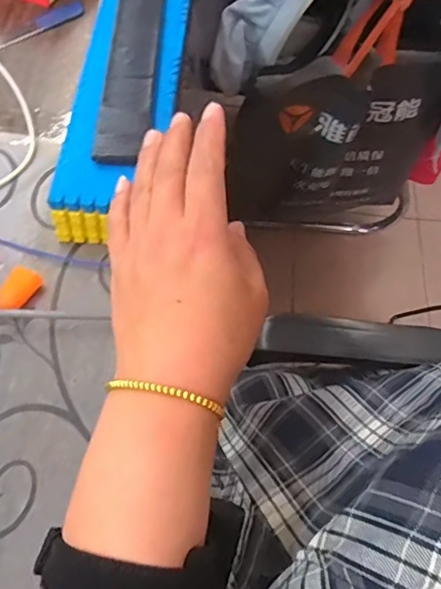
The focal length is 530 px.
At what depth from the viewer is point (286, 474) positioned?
353 millimetres

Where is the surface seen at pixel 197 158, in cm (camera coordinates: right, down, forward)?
(-1.2, -7.6, 29.6)

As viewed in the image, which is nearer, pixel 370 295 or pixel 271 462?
pixel 271 462

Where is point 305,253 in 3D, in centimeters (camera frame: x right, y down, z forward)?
(19.2, -9.3, 118.9)

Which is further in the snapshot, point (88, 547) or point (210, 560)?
point (210, 560)

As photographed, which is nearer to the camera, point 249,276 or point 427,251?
point 249,276

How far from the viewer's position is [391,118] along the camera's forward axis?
0.802 meters

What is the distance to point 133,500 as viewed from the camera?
23.3 centimetres

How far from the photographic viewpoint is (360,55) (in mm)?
722

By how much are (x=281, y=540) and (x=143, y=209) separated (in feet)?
0.677

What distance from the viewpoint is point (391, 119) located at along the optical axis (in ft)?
2.640

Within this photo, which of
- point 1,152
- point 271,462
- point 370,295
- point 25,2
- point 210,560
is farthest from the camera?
point 370,295

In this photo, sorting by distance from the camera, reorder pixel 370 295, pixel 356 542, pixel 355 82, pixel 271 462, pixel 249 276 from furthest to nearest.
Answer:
pixel 370 295 → pixel 355 82 → pixel 271 462 → pixel 249 276 → pixel 356 542

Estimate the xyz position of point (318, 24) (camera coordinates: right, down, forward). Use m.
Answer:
(0.144, -0.397, 0.760)

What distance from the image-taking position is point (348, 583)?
0.221 metres

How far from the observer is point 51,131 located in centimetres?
48.0

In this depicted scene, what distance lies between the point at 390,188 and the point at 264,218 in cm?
31.4

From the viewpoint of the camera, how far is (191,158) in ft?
0.975

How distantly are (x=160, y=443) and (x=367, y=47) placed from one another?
669mm

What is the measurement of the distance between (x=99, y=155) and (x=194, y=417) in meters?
0.238

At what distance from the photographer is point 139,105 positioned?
1.394ft

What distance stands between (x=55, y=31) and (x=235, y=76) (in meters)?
0.259
